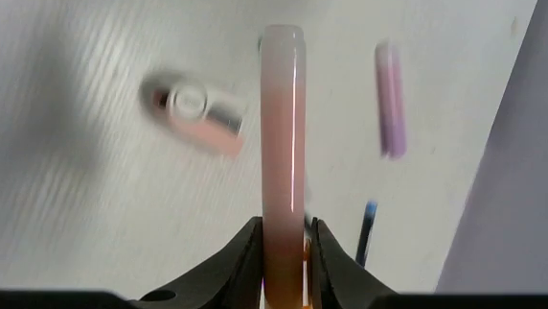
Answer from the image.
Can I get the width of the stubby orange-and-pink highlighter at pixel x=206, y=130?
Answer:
~3.6 centimetres
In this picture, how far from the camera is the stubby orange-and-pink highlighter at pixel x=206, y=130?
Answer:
~23.1 centimetres
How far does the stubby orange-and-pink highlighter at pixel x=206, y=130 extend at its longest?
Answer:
~5.7 centimetres
